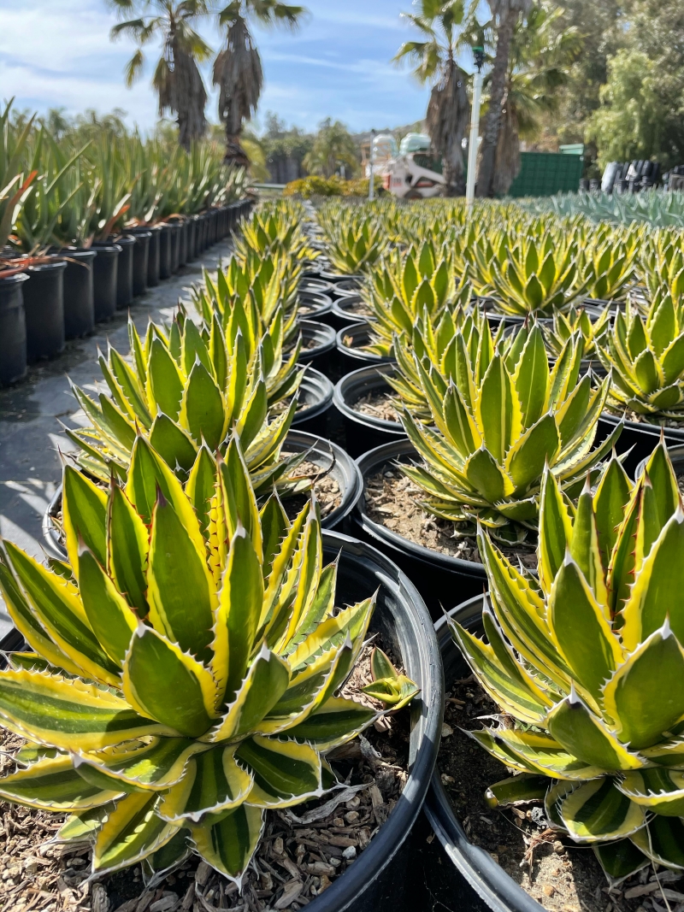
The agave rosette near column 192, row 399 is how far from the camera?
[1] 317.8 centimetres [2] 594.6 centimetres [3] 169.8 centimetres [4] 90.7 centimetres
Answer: [4]
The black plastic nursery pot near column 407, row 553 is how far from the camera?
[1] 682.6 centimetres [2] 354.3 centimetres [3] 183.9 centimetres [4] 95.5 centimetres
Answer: [4]
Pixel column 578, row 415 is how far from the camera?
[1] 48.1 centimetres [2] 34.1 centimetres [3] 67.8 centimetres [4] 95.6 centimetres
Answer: [4]
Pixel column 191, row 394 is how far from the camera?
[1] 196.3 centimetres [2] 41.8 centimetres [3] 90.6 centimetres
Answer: [3]
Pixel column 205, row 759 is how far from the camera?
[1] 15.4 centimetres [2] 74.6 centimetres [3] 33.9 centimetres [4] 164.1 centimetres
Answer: [2]
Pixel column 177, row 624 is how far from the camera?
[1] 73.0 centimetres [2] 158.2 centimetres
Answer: [1]
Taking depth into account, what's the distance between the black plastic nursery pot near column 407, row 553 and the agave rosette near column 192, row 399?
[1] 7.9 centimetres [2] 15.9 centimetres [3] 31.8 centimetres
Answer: [3]
